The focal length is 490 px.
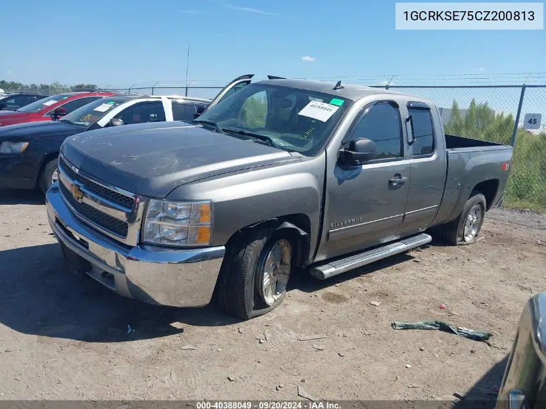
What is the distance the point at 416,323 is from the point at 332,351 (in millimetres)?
987

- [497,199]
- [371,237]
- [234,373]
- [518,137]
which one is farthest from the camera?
[518,137]

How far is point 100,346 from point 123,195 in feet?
3.52

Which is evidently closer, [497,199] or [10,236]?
[10,236]

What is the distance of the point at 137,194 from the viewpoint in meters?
3.36

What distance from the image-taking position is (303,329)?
3981mm

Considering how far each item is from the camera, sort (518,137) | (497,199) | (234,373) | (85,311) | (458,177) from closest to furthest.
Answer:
1. (234,373)
2. (85,311)
3. (458,177)
4. (497,199)
5. (518,137)

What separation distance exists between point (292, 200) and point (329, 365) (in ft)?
4.14

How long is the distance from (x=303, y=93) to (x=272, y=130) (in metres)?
0.61

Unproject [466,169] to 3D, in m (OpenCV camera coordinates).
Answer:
(2.37, -0.43, 6.04)

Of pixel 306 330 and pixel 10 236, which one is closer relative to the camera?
pixel 306 330

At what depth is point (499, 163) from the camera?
6.75 meters

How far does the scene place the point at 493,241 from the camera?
290 inches

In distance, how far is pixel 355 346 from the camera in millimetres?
3827

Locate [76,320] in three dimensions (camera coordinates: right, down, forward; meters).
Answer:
(-1.51, 0.89, 3.78)

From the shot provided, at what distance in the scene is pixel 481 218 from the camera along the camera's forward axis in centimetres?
719

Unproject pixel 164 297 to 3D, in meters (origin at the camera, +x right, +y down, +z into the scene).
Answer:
(-0.75, 0.65, 3.41)

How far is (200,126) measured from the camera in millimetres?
4880

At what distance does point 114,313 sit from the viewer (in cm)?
393

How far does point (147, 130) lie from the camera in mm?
4570

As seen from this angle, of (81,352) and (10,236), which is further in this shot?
(10,236)

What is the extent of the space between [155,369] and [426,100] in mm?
4201

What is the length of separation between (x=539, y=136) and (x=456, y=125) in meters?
2.20
